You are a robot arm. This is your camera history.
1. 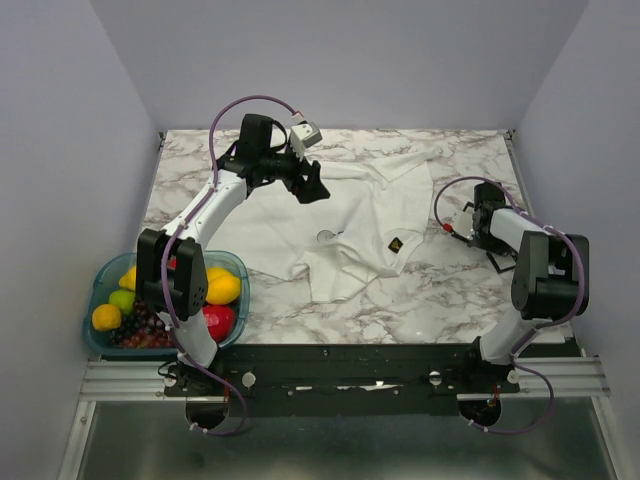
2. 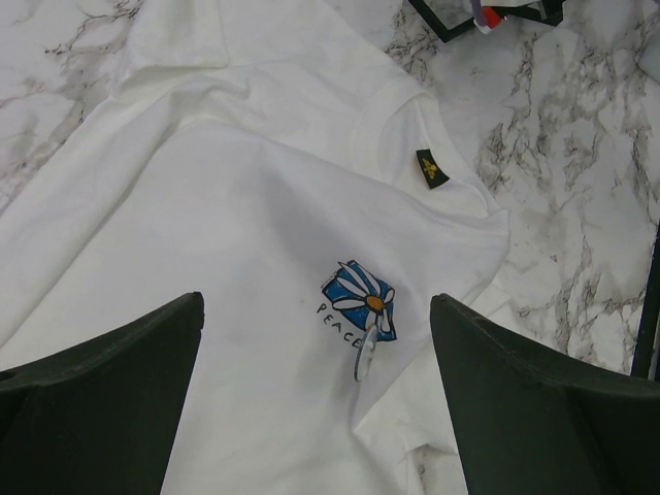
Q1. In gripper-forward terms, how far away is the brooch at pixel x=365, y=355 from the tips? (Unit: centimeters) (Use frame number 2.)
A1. Approx. 4.9 centimeters.

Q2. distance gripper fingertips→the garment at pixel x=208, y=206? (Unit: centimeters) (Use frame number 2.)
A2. Approx. 23.0 centimeters.

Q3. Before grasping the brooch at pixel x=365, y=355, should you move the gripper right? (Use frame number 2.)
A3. Yes.

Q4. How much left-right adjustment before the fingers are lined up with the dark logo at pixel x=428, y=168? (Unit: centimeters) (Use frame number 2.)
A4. 9.9 centimeters right.

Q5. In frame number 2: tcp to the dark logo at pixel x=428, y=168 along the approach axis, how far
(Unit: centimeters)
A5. Approx. 23.0 centimeters.

